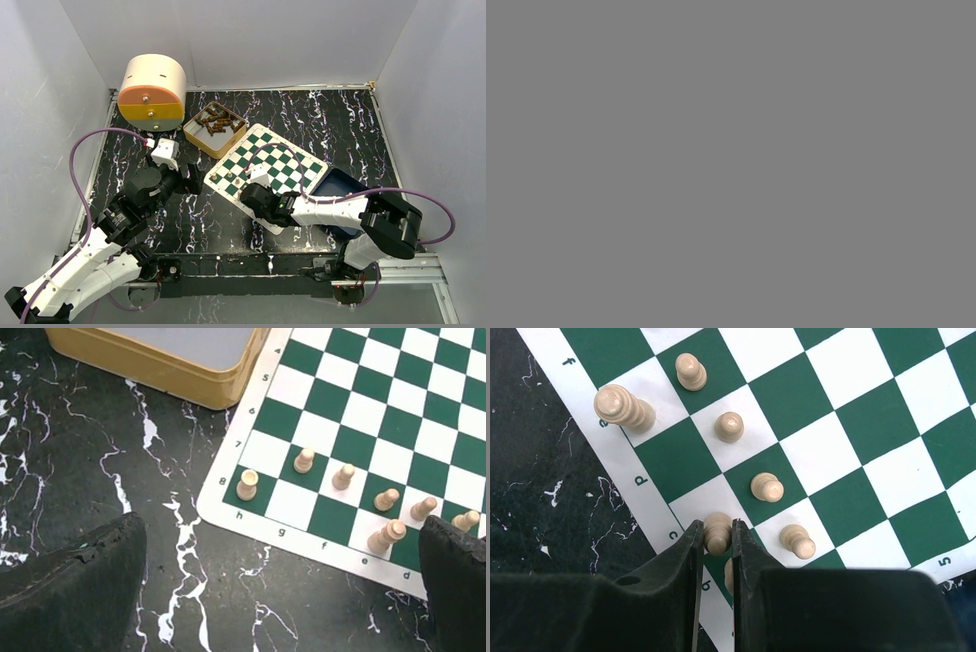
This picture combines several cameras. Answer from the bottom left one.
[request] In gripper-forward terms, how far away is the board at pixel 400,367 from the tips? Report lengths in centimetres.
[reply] Approximately 30.2 cm.
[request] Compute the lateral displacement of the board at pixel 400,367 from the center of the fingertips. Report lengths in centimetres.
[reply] Right by 11.6 cm.
